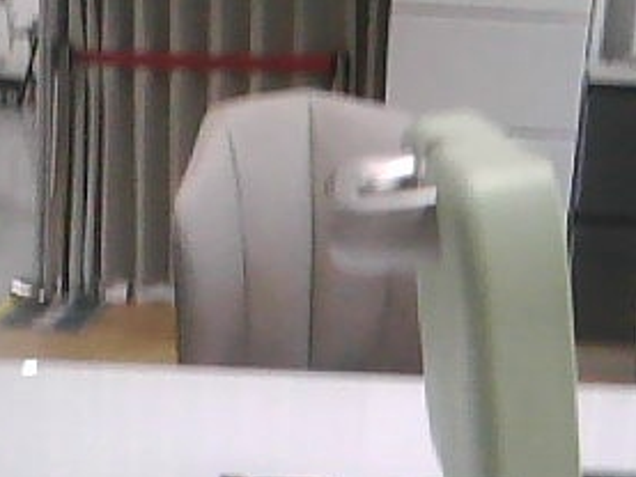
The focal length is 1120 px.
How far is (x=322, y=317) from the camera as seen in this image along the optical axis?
5.926ft

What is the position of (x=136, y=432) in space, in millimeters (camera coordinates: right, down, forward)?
(-125, 134, 779)

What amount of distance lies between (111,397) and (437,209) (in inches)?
20.98

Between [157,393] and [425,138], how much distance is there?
0.471 meters

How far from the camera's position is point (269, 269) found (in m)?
1.758

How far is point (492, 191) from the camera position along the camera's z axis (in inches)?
12.82

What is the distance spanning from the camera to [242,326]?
1732 millimetres

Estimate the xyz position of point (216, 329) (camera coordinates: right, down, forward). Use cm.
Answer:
(-15.0, 13.6, 168.5)

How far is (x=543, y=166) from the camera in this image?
1.094 feet

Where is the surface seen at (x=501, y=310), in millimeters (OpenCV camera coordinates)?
(53, 21, 320)

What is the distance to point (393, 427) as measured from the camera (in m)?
0.811

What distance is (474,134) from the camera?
415 mm

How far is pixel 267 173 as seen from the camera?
1.763 metres

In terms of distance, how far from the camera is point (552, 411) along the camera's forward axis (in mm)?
323
